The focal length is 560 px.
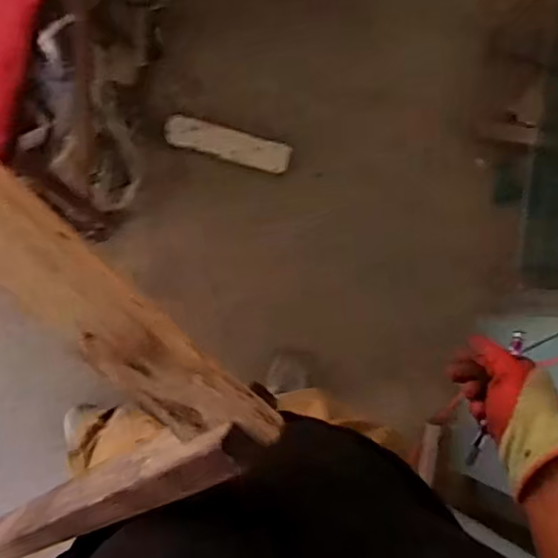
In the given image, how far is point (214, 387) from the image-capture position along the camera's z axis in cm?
28.9

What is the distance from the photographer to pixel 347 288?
168.5 centimetres

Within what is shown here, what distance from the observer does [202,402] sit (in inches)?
11.63

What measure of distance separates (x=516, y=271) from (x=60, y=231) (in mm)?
1446

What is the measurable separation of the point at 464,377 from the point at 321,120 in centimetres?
112.2

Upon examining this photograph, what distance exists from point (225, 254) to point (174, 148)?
338 millimetres

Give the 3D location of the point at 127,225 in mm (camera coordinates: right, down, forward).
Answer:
(-420, -148, 1570)

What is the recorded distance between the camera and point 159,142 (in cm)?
153.8

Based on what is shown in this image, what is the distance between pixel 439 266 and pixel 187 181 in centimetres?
75.0

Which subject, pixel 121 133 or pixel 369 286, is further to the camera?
pixel 369 286

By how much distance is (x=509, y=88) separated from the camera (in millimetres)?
1801

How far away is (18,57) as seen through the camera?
0.726 meters

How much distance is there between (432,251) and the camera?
1.606m

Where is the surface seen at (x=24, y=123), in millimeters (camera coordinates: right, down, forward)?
(-625, -382, 1388)

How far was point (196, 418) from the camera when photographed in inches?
12.08

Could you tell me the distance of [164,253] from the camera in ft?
5.321

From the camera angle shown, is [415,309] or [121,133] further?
[415,309]

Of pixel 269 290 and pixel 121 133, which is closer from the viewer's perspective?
pixel 121 133

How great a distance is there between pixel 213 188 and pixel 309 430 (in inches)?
47.52

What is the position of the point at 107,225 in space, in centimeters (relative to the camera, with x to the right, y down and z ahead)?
(-46.8, -14.5, 154.3)

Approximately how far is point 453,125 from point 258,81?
57.4cm
